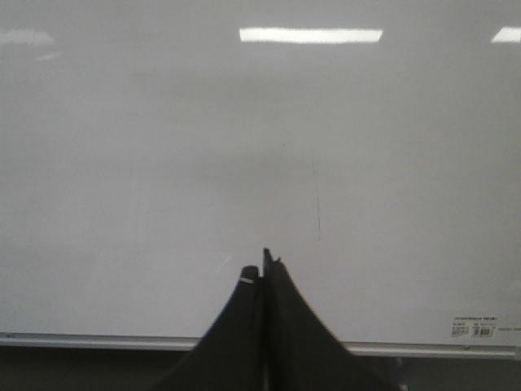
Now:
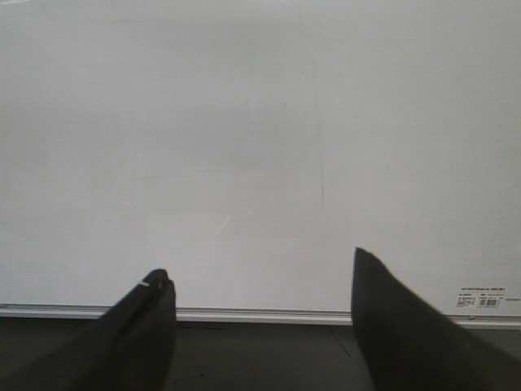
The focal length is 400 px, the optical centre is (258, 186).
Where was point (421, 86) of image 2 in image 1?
[405, 128]
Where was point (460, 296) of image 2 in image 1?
[454, 326]
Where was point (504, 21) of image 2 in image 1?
[476, 71]
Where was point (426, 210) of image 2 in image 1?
[417, 242]
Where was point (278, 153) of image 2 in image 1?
[278, 189]
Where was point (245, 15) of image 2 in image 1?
[248, 68]
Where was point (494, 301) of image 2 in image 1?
[487, 331]
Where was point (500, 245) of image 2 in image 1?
[488, 275]
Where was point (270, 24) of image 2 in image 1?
[270, 75]
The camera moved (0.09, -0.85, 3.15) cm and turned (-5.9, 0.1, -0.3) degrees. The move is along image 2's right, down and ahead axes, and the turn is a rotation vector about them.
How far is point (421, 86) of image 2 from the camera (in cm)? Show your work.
Same point in image 1: (405, 128)
Lens distortion: small
Without the rotation = (405, 128) rotated by (5.9, -0.1, 0.3) degrees = (408, 86)
Disparity in x = 408 − 421 = -13 px
Pixels from centre = 408 − 258 = 150 px
Depth = (focal length × move right − pixels from centre × move ahead) / disparity = (400 × 0.09 − 150 × 3.15) / (-13) = (36 − 472.5) / (-13) = -436.5 / (-13) = 33.6 cm
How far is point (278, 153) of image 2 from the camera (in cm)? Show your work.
Same point in image 1: (278, 189)
Lens distortion: small
Without the rotation = (278, 189) rotated by (5.9, -0.1, 0.3) degrees = (277, 148)
Disparity in y = 148 − 153 = -5 px, too small to triangulate
Estimated depth ≈ 37.1 cm
